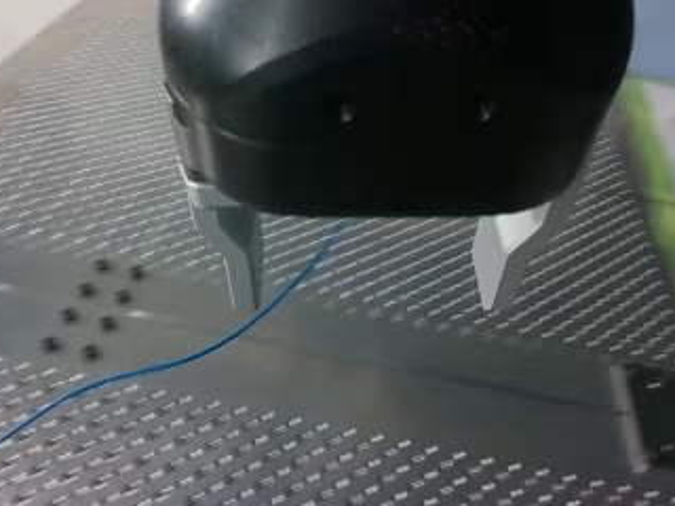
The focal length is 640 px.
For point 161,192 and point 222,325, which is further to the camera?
point 161,192

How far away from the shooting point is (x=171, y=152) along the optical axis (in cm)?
68.6

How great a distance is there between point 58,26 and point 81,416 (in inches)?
25.34

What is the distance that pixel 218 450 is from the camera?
1.402ft

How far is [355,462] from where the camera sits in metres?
0.437

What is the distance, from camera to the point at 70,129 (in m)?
0.690

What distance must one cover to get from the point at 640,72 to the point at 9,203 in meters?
1.077

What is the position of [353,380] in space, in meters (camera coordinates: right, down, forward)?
(0.012, 0.098, 0.491)

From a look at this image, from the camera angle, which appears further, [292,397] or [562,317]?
[562,317]

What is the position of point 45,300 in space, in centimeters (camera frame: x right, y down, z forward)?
(-23.1, 3.8, 50.3)

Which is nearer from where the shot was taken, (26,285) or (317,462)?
(317,462)

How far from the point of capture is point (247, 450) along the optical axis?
16.97 inches

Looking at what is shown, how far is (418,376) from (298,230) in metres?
0.194

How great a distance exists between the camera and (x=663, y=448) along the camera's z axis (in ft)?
1.593

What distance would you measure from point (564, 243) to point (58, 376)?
1.623 feet

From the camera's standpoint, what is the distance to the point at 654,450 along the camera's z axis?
1.582 feet

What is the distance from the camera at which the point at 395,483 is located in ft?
1.409
